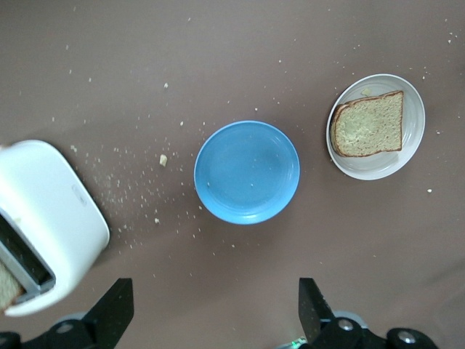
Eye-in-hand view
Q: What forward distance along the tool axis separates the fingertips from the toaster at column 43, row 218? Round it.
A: 21 cm
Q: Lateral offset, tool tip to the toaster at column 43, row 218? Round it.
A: left by 25 cm
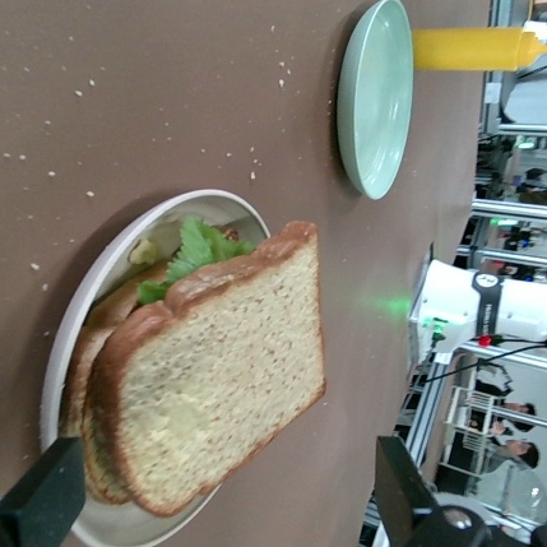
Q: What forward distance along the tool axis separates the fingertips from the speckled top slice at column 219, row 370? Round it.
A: 8 cm
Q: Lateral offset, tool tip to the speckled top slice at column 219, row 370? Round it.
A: left by 1 cm
